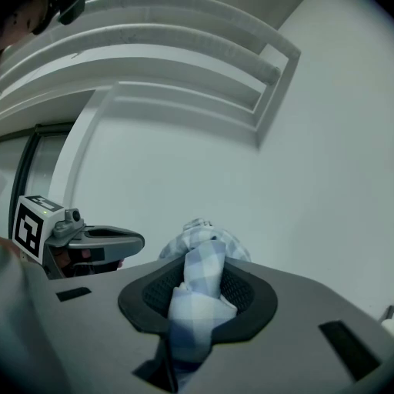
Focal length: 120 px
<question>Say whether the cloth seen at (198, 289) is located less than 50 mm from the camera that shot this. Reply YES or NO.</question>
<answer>NO.</answer>
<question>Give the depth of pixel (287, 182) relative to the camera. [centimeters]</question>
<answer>The camera is 43.8 cm from pixel (287, 182).</answer>
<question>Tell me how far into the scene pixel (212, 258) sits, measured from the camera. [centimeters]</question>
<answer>Depth: 8.7 cm.</answer>
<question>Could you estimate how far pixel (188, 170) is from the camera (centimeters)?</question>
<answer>About 52.1 cm.</answer>
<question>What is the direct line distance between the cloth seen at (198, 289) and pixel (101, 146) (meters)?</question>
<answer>I get 0.650 m.</answer>
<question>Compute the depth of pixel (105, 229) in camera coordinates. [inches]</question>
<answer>6.8 in or so.</answer>
